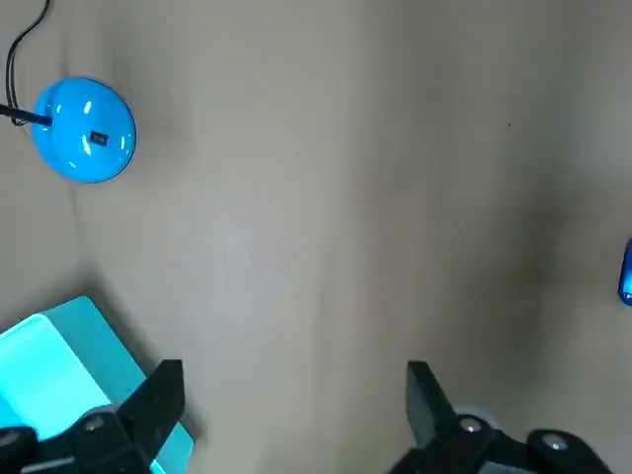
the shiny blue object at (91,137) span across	5.3 inches
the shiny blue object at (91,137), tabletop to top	1.1 inches
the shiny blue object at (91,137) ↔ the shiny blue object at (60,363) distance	14.1 inches
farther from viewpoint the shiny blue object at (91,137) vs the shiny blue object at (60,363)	The shiny blue object at (60,363)
